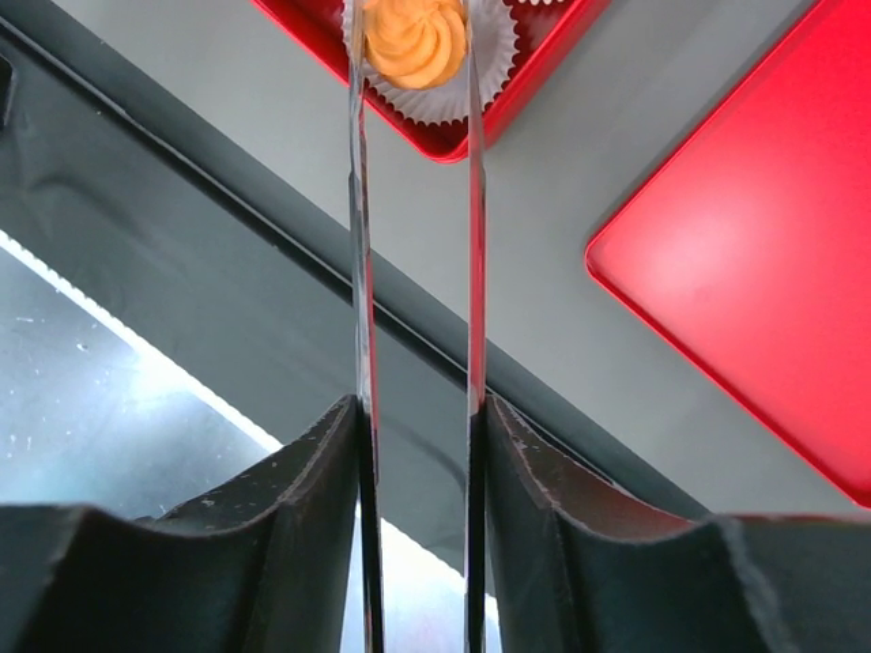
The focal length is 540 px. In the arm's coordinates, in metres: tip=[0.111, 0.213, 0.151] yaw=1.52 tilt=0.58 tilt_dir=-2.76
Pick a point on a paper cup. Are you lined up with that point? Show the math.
Paper cup: pixel (497, 52)
Going straight down, the gripper lands at: (498, 279)
Offset right in the image ≈ 0.000 m
Offset up in the image ≈ 0.103 m
Image right, in the arm's axes = (cos(yaw), sin(yaw)) = (cos(1.52), sin(1.52)) = (0.051, 0.999)
Image up, in the arm's axes = (-sin(yaw), cos(yaw)) = (-0.999, 0.051)
Move = offset right * image right + offset up * image up = 0.000 * (0.051, 0.999) + 0.103 * (-0.999, 0.051) = (-0.103, 0.005) m
Goal = tip + move = (0.111, 0.213) + (-0.103, 0.005) = (0.008, 0.218) m
Length of the move = sqrt((-0.103)^2 + 0.005^2) = 0.103 m
Lined up (within 0.02 m)? 0.103 >= 0.02, so no
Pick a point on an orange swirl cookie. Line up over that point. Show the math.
Orange swirl cookie: pixel (415, 38)
Going straight down, the gripper lands at: (498, 279)
Offset right in the image ≈ -0.015 m
Offset up in the image ≈ 0.098 m
Image right, in the arm's axes = (cos(yaw), sin(yaw)) = (cos(1.52), sin(1.52)) = (0.051, 0.999)
Image up, in the arm's axes = (-sin(yaw), cos(yaw)) = (-0.999, 0.051)
Move = offset right * image right + offset up * image up = -0.015 * (0.051, 0.999) + 0.098 * (-0.999, 0.051) = (-0.099, -0.010) m
Goal = tip + move = (0.111, 0.213) + (-0.099, -0.010) = (0.012, 0.203) m
Length of the move = sqrt((-0.099)^2 + (-0.010)^2) = 0.100 m
Lined up to begin with (within 0.02 m)? 0.100 >= 0.02, so no
